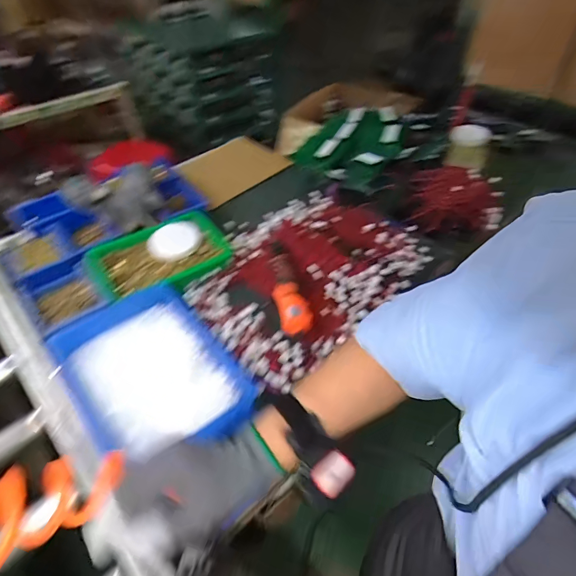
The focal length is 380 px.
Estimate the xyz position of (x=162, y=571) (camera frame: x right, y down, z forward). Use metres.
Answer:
(-0.150, 0.340, 0.455)

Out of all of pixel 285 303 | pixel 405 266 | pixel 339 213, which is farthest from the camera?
pixel 339 213

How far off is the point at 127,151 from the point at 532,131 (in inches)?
69.05

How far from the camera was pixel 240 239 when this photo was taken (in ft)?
2.757

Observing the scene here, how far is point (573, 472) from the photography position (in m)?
0.173

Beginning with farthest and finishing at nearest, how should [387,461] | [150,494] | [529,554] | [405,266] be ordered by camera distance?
[387,461]
[405,266]
[150,494]
[529,554]

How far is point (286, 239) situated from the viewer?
861 mm

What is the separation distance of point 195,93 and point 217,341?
217.8 cm

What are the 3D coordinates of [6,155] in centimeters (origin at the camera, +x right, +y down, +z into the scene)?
(-130.1, -61.1, 175.0)

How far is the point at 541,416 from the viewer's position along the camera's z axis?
18.6 centimetres

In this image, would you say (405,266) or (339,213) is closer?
(405,266)

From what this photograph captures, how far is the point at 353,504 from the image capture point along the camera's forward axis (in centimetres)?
111.6

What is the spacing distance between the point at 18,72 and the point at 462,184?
5.676ft

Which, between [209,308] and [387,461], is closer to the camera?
[209,308]

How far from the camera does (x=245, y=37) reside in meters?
2.133

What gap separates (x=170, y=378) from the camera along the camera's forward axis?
0.569 meters

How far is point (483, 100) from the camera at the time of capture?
5.658 feet

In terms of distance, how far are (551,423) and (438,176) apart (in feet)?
3.154

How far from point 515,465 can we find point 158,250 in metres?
0.980

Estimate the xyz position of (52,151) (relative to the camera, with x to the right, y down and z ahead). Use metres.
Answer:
(-1.148, -0.666, 1.849)

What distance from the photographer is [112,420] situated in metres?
0.527

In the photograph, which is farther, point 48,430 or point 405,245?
point 405,245

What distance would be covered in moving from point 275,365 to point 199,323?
150 millimetres
